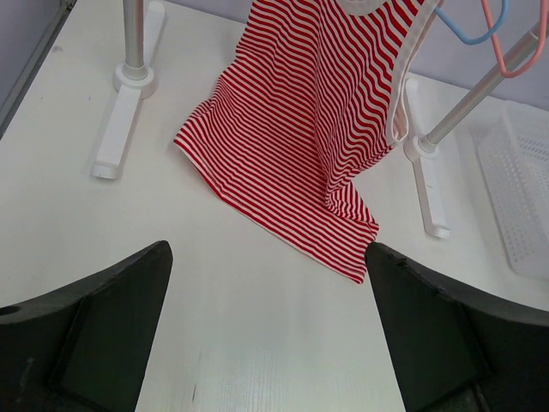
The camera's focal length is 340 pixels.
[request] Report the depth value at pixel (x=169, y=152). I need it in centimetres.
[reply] 48.5
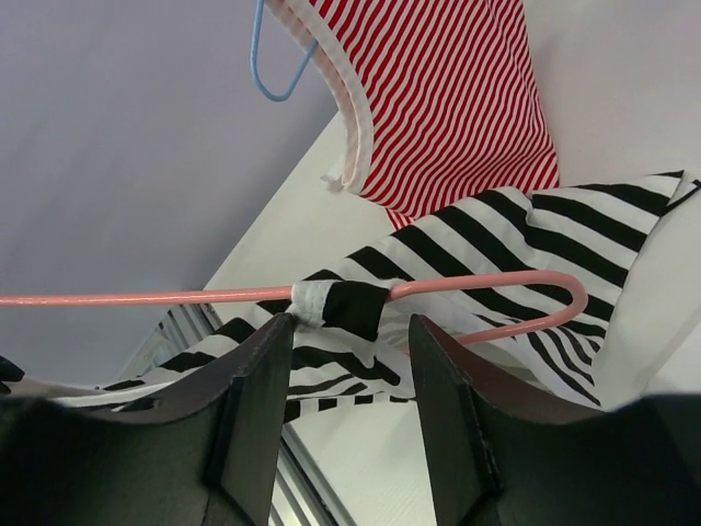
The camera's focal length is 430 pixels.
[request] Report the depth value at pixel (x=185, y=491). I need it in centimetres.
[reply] 6.1
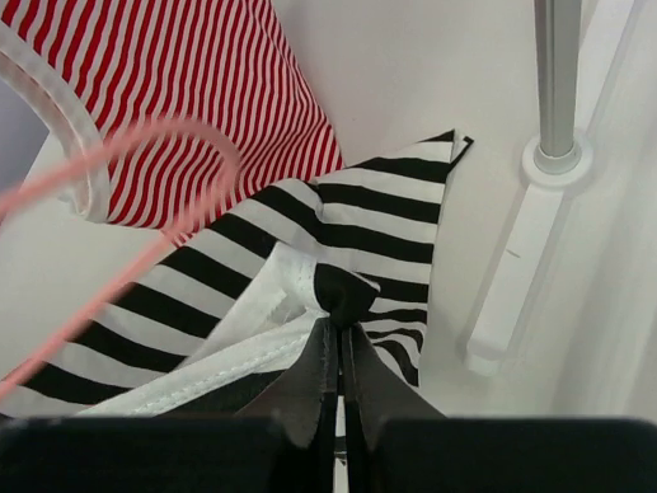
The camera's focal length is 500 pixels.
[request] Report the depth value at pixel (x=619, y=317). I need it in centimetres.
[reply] 37.1
